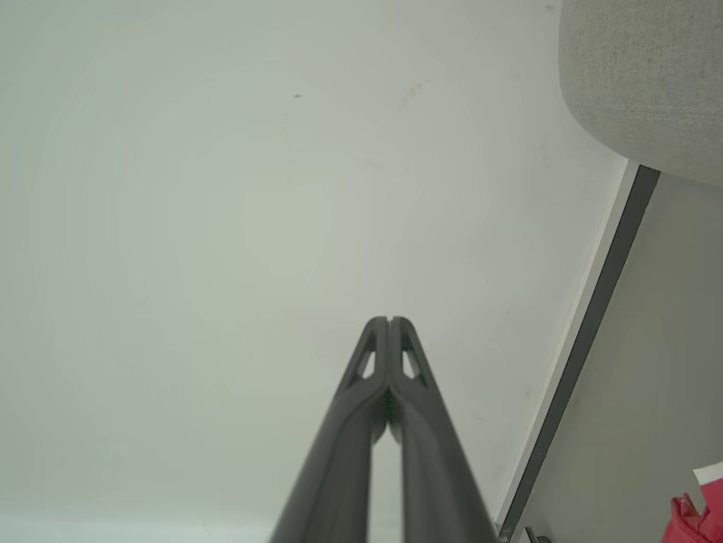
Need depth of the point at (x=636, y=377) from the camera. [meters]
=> 0.606
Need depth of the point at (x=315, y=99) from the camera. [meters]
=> 0.573
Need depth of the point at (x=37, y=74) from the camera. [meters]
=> 0.565
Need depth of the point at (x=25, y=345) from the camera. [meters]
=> 0.738
